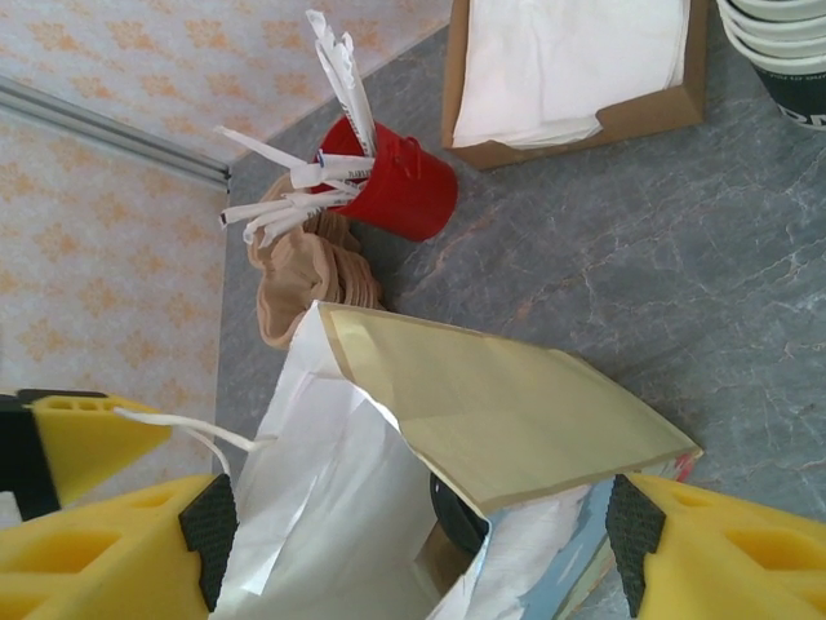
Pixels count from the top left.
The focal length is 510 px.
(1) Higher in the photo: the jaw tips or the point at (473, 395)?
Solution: the point at (473, 395)
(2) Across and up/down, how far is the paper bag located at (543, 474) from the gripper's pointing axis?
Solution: 4.5 cm to the right; 6.3 cm down
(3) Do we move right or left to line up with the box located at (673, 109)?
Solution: right
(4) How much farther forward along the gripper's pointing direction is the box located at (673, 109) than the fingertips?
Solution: ~31.2 cm
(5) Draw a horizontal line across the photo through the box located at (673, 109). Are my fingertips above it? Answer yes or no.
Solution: no
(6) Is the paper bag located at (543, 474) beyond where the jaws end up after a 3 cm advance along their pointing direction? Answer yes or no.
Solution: yes
